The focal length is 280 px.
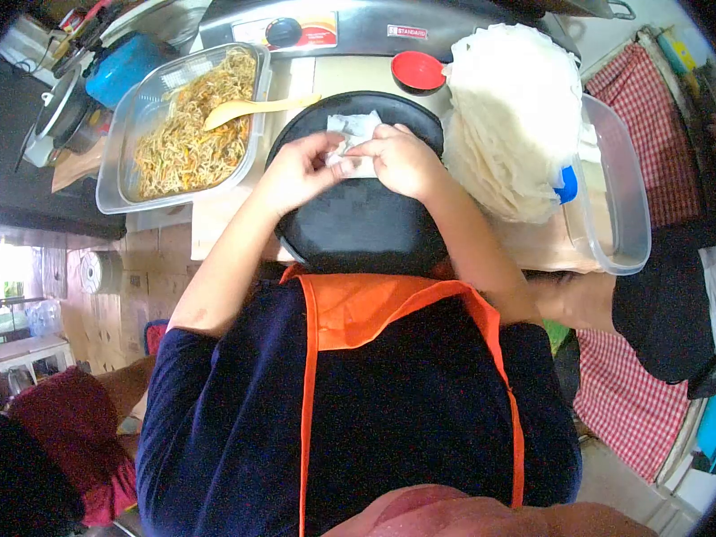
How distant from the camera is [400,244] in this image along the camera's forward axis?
39.7 centimetres

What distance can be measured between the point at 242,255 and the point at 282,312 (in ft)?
0.266

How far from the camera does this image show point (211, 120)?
30.0 centimetres

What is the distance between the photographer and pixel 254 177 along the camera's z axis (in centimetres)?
37.8

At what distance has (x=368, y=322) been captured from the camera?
260 mm

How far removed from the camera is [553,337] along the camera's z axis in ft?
3.427

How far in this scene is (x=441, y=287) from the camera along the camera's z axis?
9.61 inches

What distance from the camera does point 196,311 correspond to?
0.272 meters

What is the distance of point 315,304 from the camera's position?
272 mm

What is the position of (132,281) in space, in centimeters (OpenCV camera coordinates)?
(-108.2, 5.3, 100.3)

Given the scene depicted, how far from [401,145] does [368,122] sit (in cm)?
10.2

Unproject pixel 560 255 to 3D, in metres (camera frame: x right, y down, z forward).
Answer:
(0.359, -0.025, 0.394)

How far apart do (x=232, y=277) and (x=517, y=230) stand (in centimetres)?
40.8

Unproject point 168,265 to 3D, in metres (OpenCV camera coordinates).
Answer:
(-0.853, -0.020, 1.030)

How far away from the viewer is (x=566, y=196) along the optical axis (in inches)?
12.31

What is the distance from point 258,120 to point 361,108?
0.521 ft

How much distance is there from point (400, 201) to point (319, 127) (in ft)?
0.544
